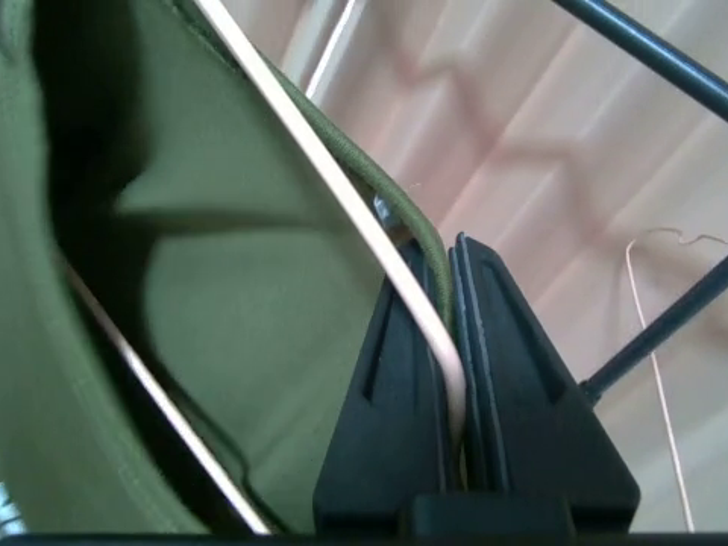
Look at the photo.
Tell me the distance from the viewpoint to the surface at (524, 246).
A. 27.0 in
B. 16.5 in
A
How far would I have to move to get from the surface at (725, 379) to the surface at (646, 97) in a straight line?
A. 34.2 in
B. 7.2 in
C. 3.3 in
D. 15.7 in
D
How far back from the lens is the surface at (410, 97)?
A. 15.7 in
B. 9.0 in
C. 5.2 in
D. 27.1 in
D
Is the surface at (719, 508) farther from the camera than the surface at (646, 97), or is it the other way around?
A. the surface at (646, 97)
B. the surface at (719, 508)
B
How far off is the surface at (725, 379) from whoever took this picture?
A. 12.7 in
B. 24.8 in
B
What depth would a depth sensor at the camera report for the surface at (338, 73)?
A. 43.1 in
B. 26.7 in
B
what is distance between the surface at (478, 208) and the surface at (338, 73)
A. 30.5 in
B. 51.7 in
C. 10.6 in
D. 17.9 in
C
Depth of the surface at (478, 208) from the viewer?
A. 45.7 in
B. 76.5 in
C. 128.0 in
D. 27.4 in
D
